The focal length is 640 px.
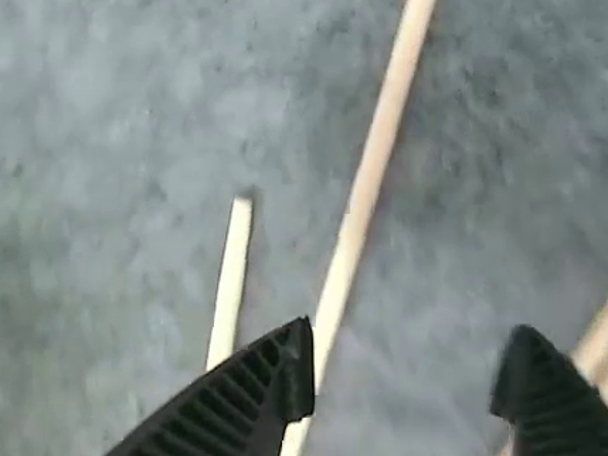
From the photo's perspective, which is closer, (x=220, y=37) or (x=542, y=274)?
(x=542, y=274)

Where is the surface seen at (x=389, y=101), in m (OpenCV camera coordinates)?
(0.021, -0.031, 0.154)

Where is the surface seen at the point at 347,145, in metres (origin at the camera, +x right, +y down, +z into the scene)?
(0.011, -0.021, 0.159)

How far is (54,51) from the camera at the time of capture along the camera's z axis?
0.604 feet

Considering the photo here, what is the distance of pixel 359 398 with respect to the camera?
0.533 ft

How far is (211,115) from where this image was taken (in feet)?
0.559

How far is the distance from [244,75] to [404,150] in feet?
0.151

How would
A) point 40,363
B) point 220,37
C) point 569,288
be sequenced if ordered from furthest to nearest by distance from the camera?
point 40,363, point 220,37, point 569,288

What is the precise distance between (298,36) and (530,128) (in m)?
0.061

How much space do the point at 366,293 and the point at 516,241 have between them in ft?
0.126

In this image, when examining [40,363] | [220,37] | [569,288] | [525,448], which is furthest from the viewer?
[40,363]

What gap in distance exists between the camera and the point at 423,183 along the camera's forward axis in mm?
154

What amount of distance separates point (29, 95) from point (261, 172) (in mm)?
73

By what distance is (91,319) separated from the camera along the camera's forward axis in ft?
0.606

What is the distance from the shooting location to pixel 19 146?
7.44 inches

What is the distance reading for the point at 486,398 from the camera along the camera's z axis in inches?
5.98

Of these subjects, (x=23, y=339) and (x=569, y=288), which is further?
(x=23, y=339)

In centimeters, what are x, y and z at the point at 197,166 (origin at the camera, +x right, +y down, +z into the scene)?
(-2.8, -1.6, 17.2)

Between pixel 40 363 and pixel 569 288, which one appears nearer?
pixel 569 288

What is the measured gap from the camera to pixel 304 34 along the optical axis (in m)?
0.161

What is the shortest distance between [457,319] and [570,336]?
26 millimetres

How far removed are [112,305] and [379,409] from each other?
79 millimetres

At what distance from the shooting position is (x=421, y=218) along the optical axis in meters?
0.155
